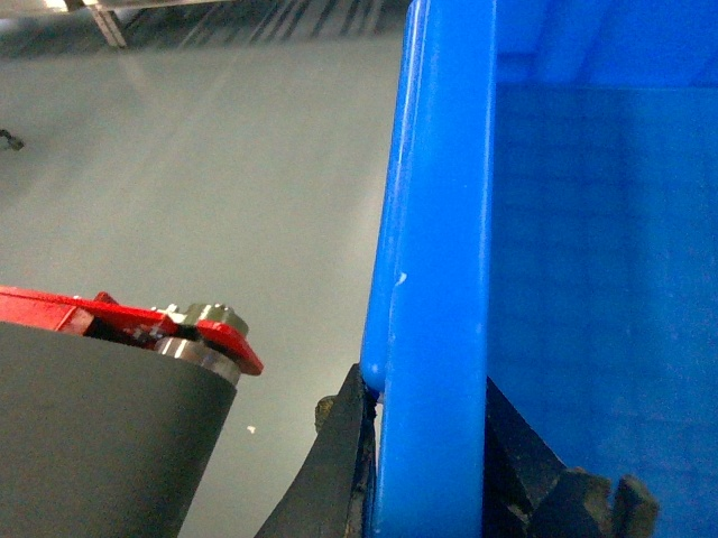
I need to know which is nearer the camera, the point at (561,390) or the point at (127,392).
point at (561,390)
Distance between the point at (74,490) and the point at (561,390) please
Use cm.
34.8
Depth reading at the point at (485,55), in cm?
8.2
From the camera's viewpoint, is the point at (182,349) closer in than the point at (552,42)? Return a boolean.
false
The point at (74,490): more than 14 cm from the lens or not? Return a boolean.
true
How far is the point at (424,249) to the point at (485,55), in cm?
4.0
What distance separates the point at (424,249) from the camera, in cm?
7.1
